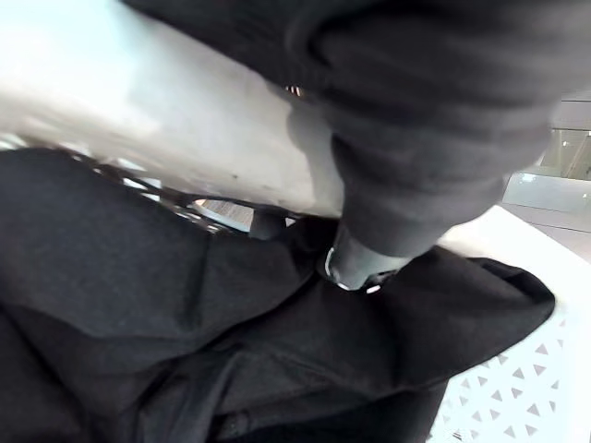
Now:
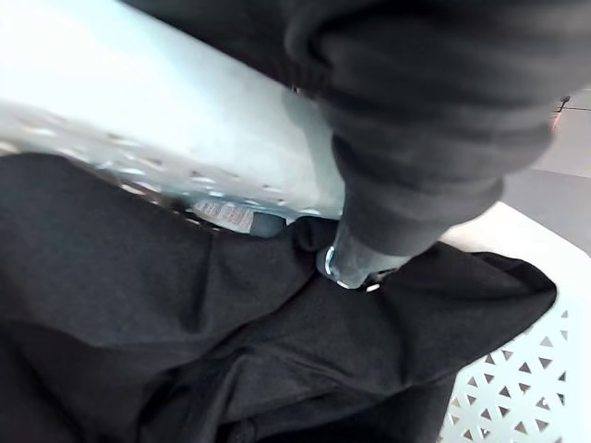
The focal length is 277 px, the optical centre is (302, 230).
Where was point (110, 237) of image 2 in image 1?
moved
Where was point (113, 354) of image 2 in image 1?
moved
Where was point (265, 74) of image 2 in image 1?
moved
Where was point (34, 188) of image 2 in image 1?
moved
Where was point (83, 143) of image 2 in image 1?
moved
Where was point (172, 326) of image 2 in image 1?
moved
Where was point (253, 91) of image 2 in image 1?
moved
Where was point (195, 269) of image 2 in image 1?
moved
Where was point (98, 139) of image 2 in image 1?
moved
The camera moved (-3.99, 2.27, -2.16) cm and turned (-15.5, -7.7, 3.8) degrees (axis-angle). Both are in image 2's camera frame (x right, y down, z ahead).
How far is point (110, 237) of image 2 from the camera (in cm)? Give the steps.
Same point in image 1: it moved, so can't triangulate
Depth ≈ 9.0 cm
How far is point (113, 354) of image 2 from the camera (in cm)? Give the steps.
Same point in image 1: it moved, so can't triangulate
Depth ≈ 9.8 cm
